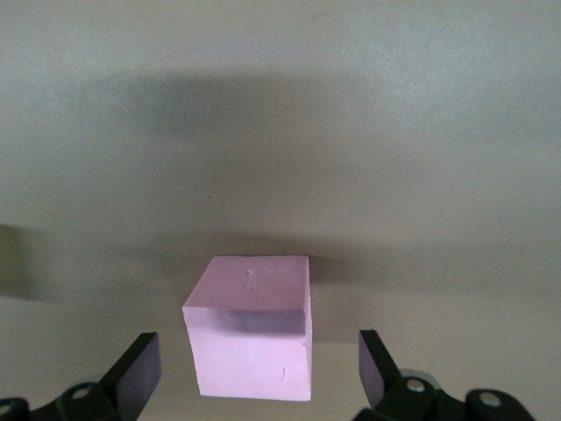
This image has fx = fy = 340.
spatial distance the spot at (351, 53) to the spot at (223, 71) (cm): 7.0
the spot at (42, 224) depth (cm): 23.4
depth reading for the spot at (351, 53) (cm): 17.8
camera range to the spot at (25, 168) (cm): 22.1
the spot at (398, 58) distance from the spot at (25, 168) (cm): 24.0
